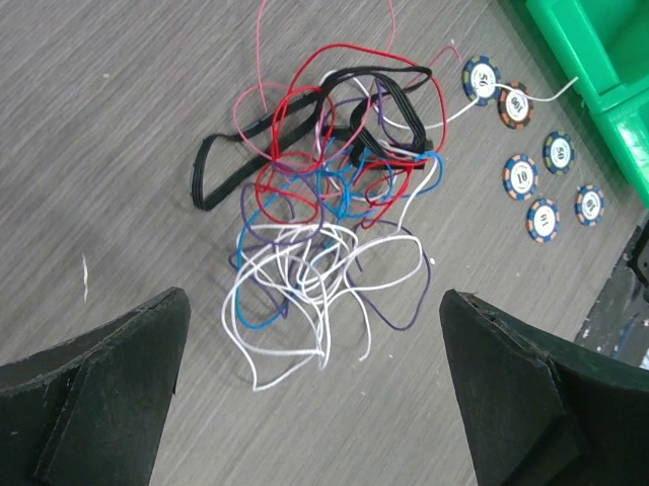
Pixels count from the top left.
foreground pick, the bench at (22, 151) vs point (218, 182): the bench at (22, 151)
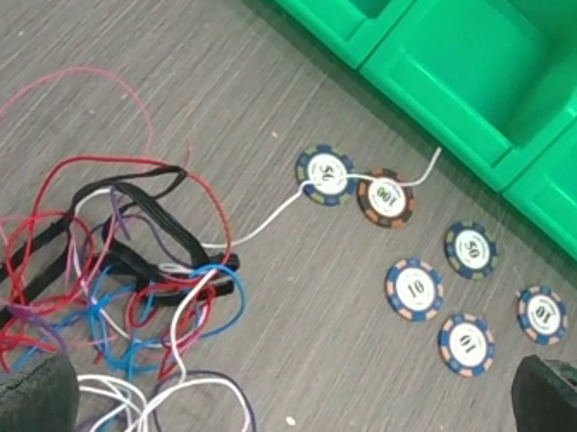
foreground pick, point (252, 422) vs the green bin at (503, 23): point (252, 422)
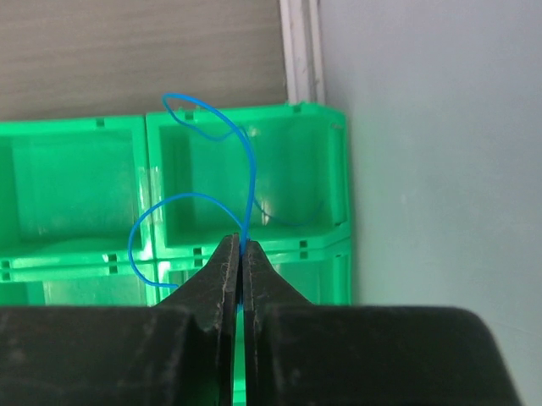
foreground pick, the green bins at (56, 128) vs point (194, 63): the green bins at (56, 128)
